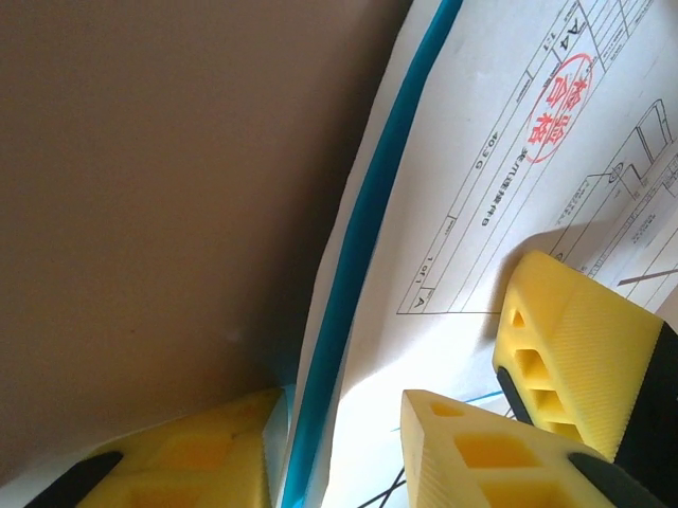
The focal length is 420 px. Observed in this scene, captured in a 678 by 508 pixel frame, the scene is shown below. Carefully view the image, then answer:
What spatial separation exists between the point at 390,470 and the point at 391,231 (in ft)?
0.425

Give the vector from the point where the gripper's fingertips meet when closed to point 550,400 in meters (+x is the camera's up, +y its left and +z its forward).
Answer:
(-0.009, -0.063, 0.032)

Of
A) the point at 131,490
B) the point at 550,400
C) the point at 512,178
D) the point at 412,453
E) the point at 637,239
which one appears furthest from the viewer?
the point at 637,239

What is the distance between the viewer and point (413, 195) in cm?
8.1

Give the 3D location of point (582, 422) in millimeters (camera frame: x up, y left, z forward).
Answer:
(-47, -69, 117)

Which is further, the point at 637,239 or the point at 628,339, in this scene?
the point at 637,239

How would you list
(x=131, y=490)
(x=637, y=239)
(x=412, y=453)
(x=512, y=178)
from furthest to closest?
(x=637, y=239), (x=512, y=178), (x=412, y=453), (x=131, y=490)

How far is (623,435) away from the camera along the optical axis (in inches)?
4.75

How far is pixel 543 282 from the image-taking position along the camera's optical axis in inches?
4.90

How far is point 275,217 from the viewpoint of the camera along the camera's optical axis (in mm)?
69

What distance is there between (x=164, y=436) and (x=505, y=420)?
5.9 centimetres

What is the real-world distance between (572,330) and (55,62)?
134 mm

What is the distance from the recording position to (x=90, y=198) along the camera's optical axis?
50 millimetres

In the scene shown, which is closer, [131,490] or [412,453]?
[131,490]

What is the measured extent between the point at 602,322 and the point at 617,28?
0.081m

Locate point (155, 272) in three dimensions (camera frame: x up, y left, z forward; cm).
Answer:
(-0.2, 2.6, 6.1)

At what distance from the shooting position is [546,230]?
13.4 centimetres

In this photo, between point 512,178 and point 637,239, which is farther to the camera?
point 637,239

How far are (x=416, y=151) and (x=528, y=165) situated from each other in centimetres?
4.4

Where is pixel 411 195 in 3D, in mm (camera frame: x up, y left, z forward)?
(12, -14, 81)

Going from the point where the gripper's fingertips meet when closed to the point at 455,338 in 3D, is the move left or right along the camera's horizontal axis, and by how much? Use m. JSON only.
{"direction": "right", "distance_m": 0.037}

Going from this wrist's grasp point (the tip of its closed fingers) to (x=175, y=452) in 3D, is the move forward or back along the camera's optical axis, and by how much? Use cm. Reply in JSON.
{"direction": "back", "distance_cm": 2.6}

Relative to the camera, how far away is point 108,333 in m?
0.061

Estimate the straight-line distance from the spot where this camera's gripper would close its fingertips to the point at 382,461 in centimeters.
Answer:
8.2

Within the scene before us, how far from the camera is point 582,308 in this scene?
12.6 centimetres

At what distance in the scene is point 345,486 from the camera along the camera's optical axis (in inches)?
5.94

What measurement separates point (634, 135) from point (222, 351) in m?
0.148
